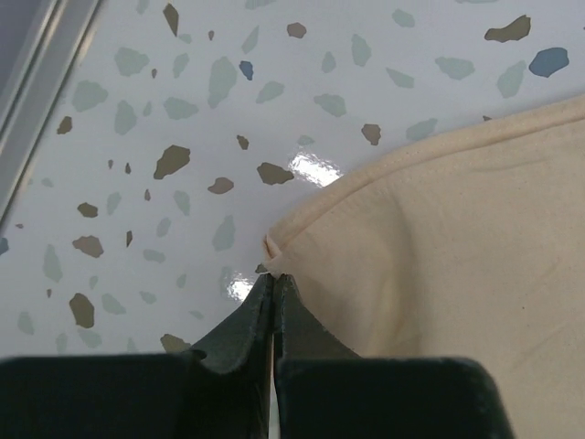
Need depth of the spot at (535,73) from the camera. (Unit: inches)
The depth is 6.2 inches.
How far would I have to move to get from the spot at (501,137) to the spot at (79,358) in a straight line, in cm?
Looks like 17.2 centimeters.
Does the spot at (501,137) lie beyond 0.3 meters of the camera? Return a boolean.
false
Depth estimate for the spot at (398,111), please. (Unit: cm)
It's about 16.9 centimeters away.
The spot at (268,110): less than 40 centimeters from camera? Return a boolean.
true
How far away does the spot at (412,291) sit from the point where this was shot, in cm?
I'd estimate 16.5 centimeters.
